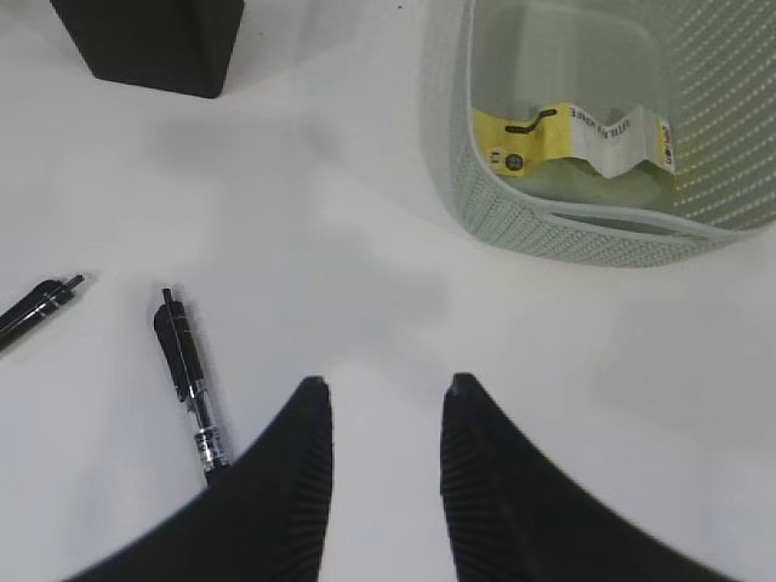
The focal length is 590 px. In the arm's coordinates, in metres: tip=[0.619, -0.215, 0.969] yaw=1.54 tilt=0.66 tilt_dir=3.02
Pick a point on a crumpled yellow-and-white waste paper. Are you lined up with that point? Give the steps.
Crumpled yellow-and-white waste paper: pixel (570, 136)
Where the gripper would land if lowered straight down: (352, 400)
Gap right in the picture ≈ 0.119 m
Gap up in the picture ≈ 0.140 m
Picture right, in the arm's axes = (cos(yaw), sin(yaw)) = (cos(1.54), sin(1.54)) = (0.031, 1.000)
Picture up, in the arm's axes = (-sin(yaw), cos(yaw)) = (-1.000, 0.031)
Move = gap right × picture right + gap up × picture up = 0.119 × (0.031, 1.000) + 0.140 × (-1.000, 0.031) = (-0.136, 0.123) m
New position = tip + move = (0.619, -0.215) + (-0.136, 0.123) = (0.483, -0.092) m
Length of the move = √((-0.136)² + 0.123²) = 0.183 m
Lined up (within 0.02 m)? 0.183 ≥ 0.02, so no
